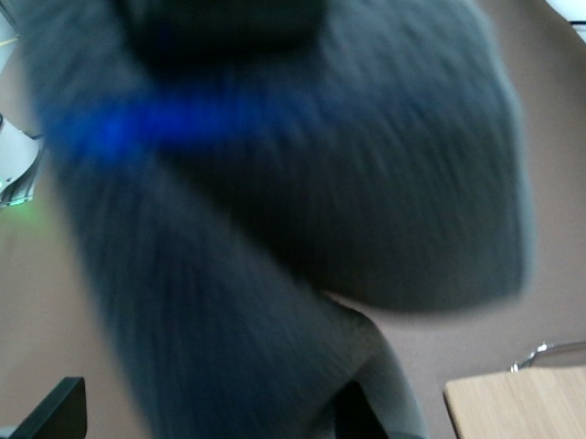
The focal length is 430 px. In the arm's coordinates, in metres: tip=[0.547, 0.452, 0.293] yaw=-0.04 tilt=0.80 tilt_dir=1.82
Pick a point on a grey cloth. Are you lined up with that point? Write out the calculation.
Grey cloth: at (374, 185)
Spot straight below the gripper: (215, 389)
Gap right in the picture ≈ 0.068 m
Gap up in the picture ≈ 0.025 m
Picture right, in the arm's axes = (cos(yaw), sin(yaw)) = (cos(-0.04), sin(-0.04)) = (0.999, -0.040)
Picture up, in the arm's axes = (-sin(yaw), cos(yaw)) = (0.040, 0.999)
Move = gap right × picture right + gap up × picture up = 0.068 × (0.999, -0.040) + 0.025 × (0.040, 0.999) = (0.069, 0.022) m
Goal = tip + move = (0.547, 0.452) + (0.069, 0.022) = (0.616, 0.474) m
Distance to move = √(0.069² + 0.022²) = 0.072 m
Lined up (within 0.02 m)? 0.072 ≥ 0.02, so no
